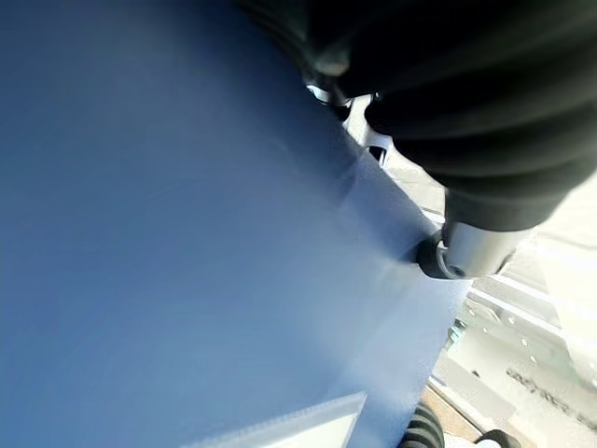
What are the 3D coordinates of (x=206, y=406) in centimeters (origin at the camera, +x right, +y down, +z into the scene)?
(-2.5, 4.3, 7.6)

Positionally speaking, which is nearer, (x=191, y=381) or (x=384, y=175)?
(x=191, y=381)

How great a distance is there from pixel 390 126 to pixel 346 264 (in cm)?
4.6

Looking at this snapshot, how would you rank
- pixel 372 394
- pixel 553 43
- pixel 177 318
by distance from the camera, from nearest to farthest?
1. pixel 553 43
2. pixel 177 318
3. pixel 372 394

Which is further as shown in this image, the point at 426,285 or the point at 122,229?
the point at 426,285

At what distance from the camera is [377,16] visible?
1.93 inches

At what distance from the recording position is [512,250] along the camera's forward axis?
8.5cm

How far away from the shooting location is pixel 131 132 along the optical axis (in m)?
0.051

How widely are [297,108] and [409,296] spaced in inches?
3.83

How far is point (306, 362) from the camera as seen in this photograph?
0.098m

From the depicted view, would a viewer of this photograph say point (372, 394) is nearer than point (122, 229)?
No

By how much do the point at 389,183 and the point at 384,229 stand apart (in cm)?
1.6

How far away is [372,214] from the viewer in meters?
0.100

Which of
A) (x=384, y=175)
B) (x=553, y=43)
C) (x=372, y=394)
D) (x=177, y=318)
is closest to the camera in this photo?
(x=553, y=43)

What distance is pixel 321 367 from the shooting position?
104 mm

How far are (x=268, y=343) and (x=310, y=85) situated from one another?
7.1 cm

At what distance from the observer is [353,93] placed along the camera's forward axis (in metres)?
0.067

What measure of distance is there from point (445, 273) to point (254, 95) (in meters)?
0.088

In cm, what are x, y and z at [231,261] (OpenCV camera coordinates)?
(-1.7, 0.5, 7.0)

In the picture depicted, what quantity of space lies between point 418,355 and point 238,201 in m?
0.135

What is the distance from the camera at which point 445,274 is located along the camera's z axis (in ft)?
0.353

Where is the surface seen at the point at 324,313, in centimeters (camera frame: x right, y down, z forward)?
(0.7, 2.4, 9.7)

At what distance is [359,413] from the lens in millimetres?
130
